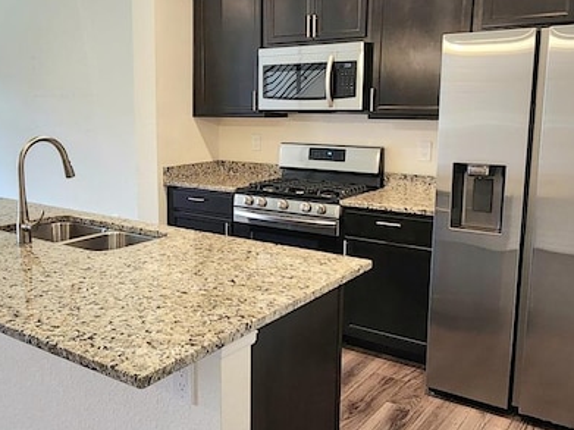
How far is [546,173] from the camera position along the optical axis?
2426 millimetres

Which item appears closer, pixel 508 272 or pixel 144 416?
pixel 144 416

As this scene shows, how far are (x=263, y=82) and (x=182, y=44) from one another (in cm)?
69

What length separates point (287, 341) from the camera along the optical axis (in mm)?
1665

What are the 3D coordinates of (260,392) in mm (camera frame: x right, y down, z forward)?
(-75, 489, 1559)

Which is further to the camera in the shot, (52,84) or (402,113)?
(52,84)

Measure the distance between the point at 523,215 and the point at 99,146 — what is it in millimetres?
3724

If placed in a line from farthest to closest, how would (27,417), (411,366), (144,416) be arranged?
(411,366)
(27,417)
(144,416)

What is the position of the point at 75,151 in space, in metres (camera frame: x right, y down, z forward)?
(-1.99, -0.59, 5.17)

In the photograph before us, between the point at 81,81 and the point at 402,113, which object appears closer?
the point at 402,113

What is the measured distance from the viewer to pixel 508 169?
252 centimetres

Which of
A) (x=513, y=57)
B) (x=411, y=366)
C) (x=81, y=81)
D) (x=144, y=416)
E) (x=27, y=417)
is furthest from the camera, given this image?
(x=81, y=81)

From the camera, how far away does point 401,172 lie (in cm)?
363

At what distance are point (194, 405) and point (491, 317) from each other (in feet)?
5.61

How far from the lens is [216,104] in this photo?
3919mm

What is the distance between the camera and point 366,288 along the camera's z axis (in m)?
3.16

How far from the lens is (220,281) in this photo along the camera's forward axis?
1.64 meters

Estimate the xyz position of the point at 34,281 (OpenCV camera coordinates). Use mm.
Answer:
(-741, 194, 1612)

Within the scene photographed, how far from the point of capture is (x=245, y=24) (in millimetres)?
3701

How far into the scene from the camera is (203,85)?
3.95m

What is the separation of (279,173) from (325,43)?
3.25 feet

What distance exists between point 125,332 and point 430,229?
1997 millimetres

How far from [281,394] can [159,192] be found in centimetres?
243
